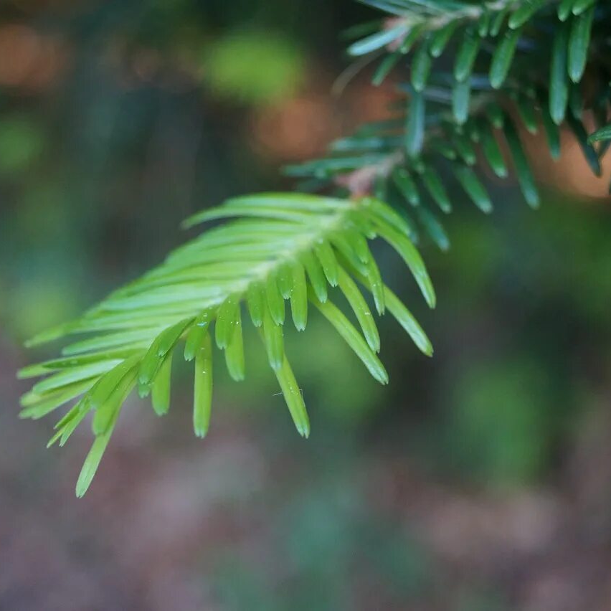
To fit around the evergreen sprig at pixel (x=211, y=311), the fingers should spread 1.7 in.
